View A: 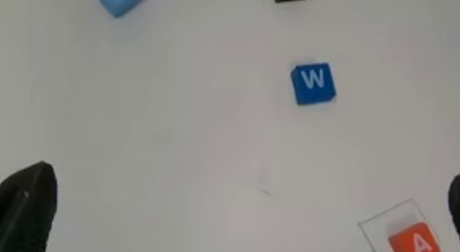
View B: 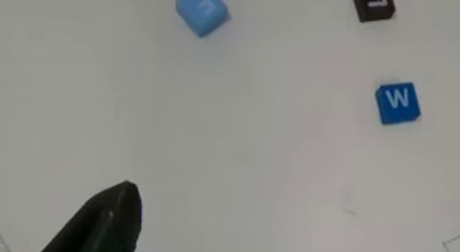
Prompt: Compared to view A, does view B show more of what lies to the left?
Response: yes

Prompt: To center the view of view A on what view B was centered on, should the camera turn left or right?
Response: left

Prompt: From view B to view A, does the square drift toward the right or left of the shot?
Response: left

